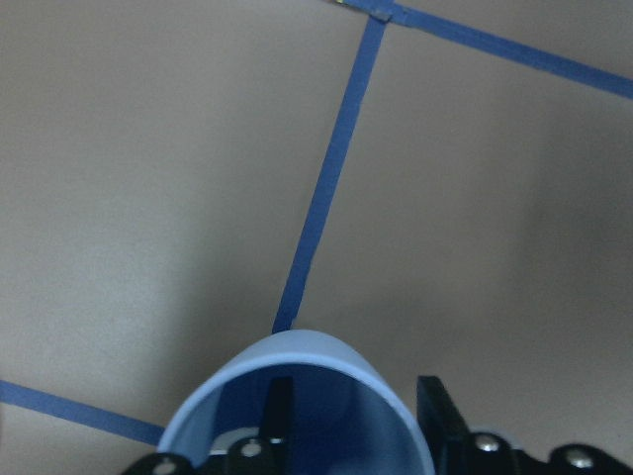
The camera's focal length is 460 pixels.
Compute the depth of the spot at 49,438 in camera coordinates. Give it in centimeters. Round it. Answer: Approx. 23 centimeters.
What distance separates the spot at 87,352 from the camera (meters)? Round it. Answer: Approx. 0.23 meters.
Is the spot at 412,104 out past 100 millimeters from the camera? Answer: Yes.
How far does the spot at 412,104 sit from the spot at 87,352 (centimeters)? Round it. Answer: Approx. 21 centimeters.
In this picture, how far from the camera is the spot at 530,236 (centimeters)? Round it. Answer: Approx. 24 centimeters.
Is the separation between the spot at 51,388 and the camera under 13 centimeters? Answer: No.
